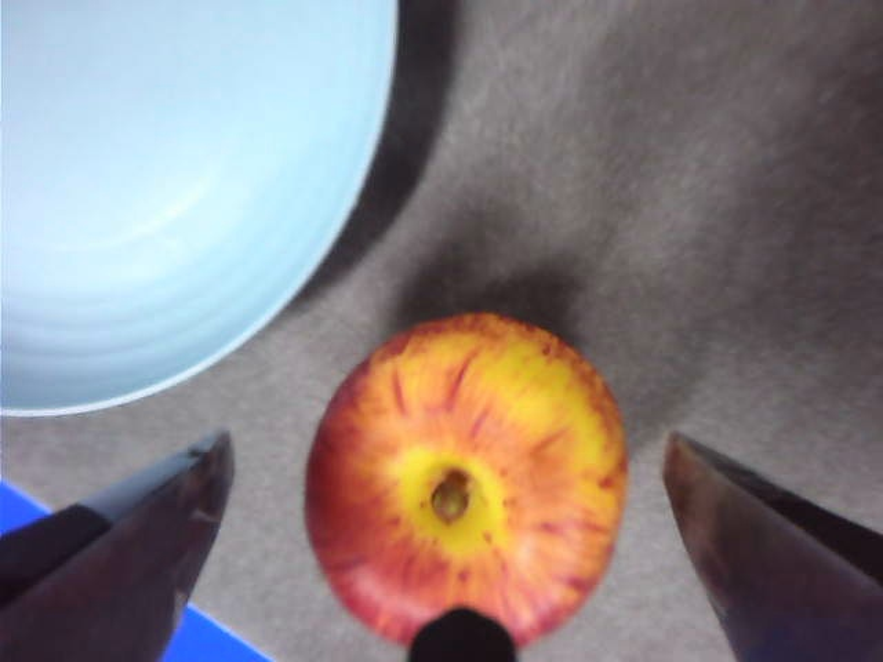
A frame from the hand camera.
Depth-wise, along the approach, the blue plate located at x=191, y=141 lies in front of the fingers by 6.1 centimeters.
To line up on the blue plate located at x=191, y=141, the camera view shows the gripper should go up.
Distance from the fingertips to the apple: 1.8 centimeters.
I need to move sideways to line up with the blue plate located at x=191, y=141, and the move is 7.1 centimeters left.
